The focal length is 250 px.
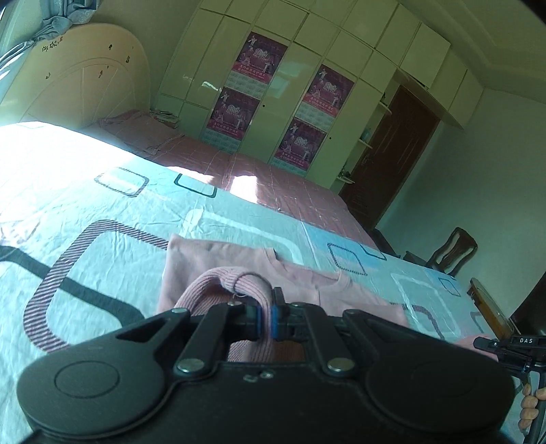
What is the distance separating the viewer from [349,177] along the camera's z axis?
10.423 feet

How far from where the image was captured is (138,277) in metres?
0.311

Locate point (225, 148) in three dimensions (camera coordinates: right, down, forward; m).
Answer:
(-0.441, -0.862, 2.498)

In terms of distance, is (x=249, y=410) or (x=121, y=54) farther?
(x=121, y=54)

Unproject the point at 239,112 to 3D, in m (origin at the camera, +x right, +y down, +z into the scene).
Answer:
(-0.287, -1.188, 2.324)

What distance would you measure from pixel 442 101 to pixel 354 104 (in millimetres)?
1241

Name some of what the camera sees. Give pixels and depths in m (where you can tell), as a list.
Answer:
- pink sweater [218, 263]
- chair [450, 252]: 2.297 m

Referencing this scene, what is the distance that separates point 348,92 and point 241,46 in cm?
117.4

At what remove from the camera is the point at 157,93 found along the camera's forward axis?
2.124m

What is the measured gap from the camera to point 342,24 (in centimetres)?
182.8

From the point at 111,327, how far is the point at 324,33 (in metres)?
2.745

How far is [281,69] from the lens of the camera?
211.7cm

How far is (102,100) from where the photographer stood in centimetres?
113.8

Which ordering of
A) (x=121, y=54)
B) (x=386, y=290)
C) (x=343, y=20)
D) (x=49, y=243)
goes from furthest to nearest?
(x=343, y=20) → (x=121, y=54) → (x=386, y=290) → (x=49, y=243)

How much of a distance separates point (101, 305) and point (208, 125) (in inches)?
96.63

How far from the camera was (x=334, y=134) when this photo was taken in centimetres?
251.8

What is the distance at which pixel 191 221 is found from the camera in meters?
0.480

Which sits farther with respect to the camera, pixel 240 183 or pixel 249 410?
pixel 240 183
